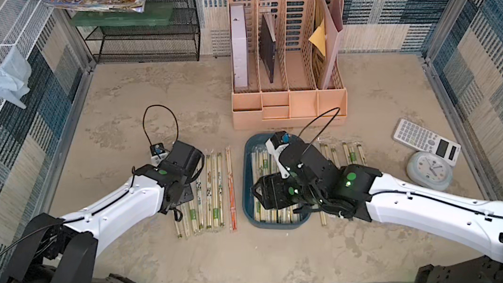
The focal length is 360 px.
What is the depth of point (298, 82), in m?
1.149
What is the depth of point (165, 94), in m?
1.145
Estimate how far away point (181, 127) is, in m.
1.059
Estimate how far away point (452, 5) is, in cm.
108.8
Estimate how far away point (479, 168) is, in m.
1.019
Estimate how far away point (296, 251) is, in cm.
84.2
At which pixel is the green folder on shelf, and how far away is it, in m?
(149, 17), 0.964 m
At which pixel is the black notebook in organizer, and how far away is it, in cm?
(266, 38), 103.9 cm
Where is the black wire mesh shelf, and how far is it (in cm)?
(179, 41), 122.1 cm
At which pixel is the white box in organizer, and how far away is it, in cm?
(238, 16), 104.8 cm
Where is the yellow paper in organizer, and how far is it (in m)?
(318, 38), 0.906 m
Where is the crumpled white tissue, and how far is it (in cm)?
(10, 82), 67.3 cm
